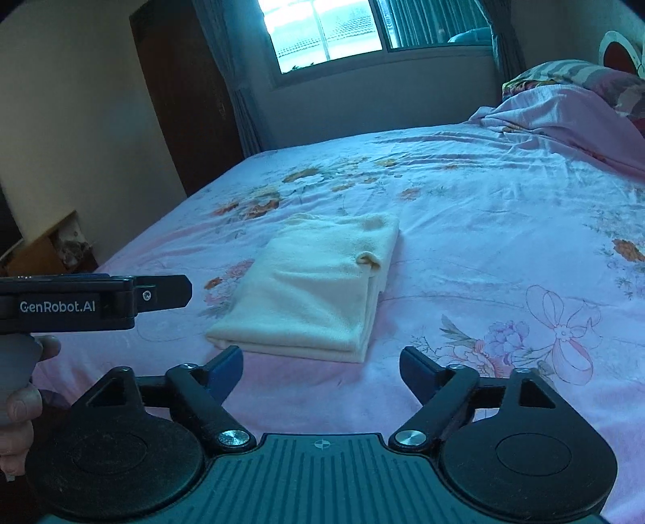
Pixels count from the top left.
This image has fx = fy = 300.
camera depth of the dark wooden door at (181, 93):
2074 millimeters
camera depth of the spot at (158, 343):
369 millimeters
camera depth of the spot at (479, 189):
510 millimeters
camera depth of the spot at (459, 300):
305 millimeters
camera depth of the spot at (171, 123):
2300 millimeters
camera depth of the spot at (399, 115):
1783 millimeters
